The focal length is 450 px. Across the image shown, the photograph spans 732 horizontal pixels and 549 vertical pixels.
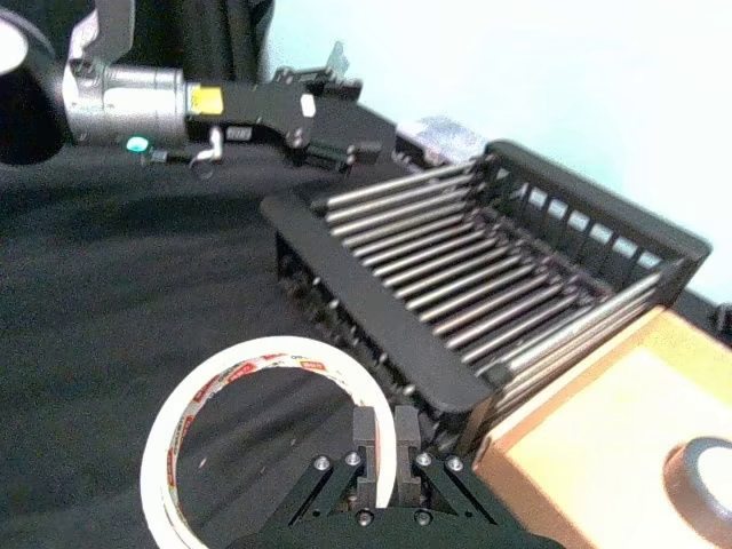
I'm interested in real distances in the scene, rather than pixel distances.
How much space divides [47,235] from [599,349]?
49.0 centimetres

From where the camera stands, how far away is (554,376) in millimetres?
295

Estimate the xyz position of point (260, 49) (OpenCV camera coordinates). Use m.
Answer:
(-0.255, -0.543, 1.048)

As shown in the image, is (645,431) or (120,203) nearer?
(645,431)

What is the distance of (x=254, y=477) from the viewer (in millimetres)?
264

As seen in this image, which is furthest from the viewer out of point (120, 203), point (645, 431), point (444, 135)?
point (444, 135)

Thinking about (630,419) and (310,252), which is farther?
(630,419)

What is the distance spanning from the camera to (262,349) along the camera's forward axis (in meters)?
0.19

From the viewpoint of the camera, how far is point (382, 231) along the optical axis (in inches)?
16.63

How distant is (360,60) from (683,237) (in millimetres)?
590

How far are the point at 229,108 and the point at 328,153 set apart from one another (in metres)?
0.08

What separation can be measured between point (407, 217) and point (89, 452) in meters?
0.32

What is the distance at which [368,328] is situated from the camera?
0.801 feet

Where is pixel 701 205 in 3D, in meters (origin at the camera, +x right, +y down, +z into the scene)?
(0.304, -0.069, 0.408)

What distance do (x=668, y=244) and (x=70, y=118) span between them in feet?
1.47

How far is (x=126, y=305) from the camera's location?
36.4 centimetres

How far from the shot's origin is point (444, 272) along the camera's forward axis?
0.41 meters

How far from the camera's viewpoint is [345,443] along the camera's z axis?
0.29 meters

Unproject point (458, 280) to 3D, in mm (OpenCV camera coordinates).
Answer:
(80, 0, 408)

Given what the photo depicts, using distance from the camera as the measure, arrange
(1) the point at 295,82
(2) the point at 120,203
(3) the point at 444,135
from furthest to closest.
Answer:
(3) the point at 444,135
(2) the point at 120,203
(1) the point at 295,82

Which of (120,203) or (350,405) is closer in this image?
(350,405)

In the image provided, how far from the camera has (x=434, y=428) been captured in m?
0.27

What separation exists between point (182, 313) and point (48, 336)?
0.09 metres
